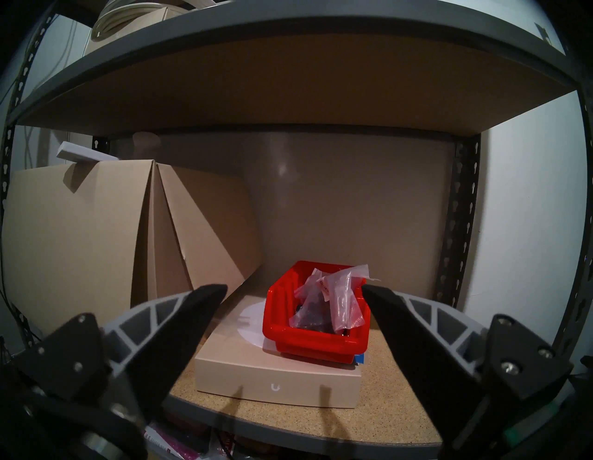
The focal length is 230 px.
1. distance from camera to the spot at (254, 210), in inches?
19.9 inches
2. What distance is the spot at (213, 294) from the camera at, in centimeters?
9.8 centimeters
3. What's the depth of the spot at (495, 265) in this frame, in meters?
0.428 meters
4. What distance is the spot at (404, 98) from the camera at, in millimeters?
275 millimeters
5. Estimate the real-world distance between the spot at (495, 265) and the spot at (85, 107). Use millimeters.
854 millimeters
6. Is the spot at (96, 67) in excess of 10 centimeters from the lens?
Yes
